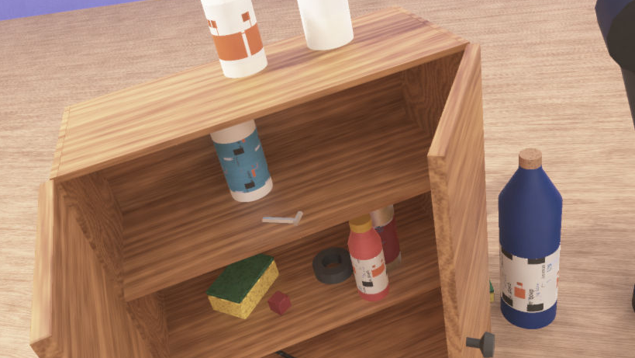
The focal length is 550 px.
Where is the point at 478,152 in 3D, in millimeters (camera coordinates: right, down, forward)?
(183, -30, 622)

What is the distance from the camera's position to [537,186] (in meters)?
0.762

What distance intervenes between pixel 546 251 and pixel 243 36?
527 millimetres

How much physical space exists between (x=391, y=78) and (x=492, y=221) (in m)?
0.465

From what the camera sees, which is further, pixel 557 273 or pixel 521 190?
pixel 557 273

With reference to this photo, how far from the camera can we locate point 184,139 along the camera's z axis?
0.556m

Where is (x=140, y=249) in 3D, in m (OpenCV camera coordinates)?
(-0.226, 0.090, 0.696)

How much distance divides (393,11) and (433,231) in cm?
34.5

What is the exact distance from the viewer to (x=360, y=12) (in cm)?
243.8

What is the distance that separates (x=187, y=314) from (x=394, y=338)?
0.347 m

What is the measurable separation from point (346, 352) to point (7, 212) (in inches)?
45.84

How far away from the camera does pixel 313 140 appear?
82.3cm

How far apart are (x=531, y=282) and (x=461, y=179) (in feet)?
1.332

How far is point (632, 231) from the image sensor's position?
102.6 cm

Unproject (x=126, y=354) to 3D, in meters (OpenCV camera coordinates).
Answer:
(-0.190, 0.174, 0.541)

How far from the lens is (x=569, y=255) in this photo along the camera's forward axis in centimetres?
100.9

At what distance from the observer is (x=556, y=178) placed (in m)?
1.201

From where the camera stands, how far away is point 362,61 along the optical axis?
619 millimetres

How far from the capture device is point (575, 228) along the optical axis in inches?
41.81
